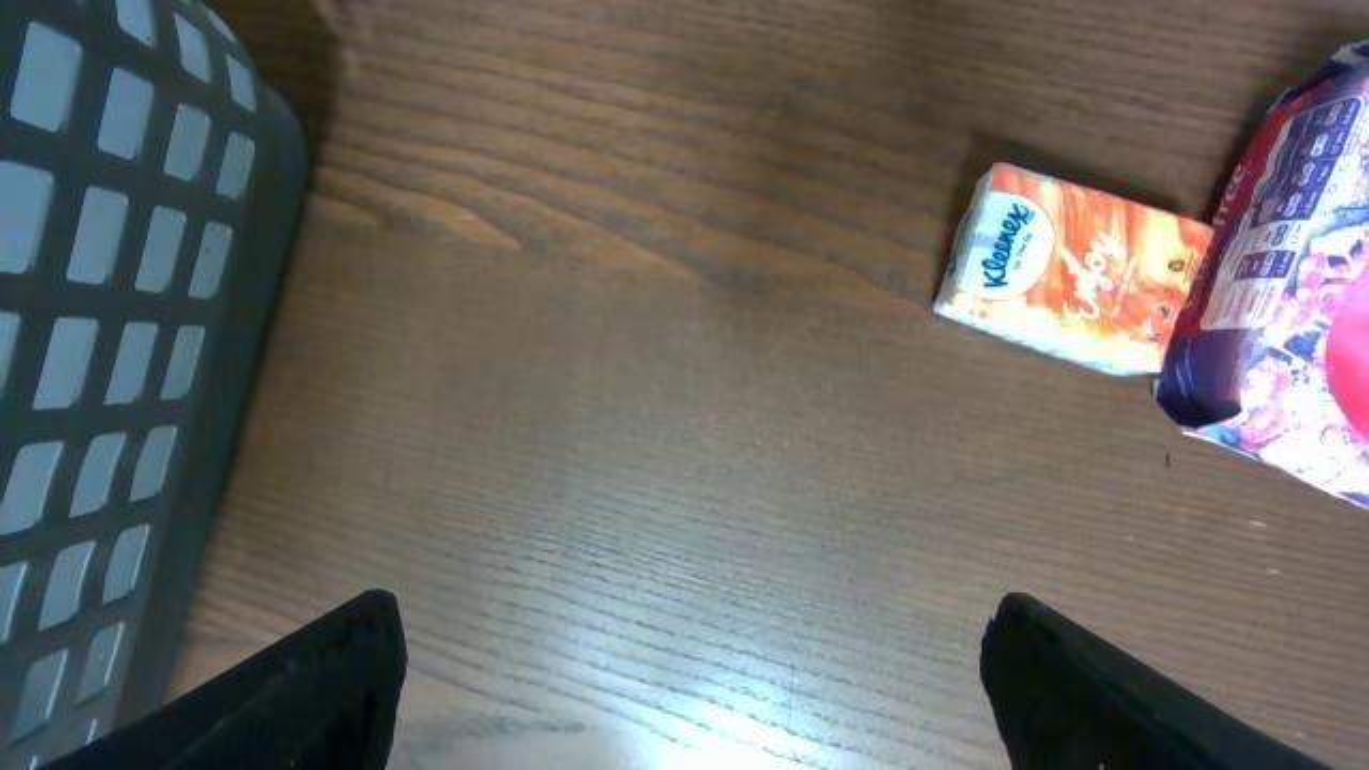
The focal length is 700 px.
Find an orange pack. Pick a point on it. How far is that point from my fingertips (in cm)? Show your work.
Where the fingertips would meet: pixel (682, 632), depth ≈ 9.5 cm
Orange pack: pixel (1077, 259), depth ≈ 22.9 cm
Ahead = object depth − fingertip depth = 22.9 − 9.5 = 13.4 cm
Right of the fingertips ≈ 13.0 cm
Down from the fingertips ≈ -7.6 cm
Total distance = √(ahead² + right² + down²) = √(13.4² + 13.0² + (-7.6)²) = 20.2 cm
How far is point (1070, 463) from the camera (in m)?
0.26
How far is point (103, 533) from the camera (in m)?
0.23
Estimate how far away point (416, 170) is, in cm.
28.5
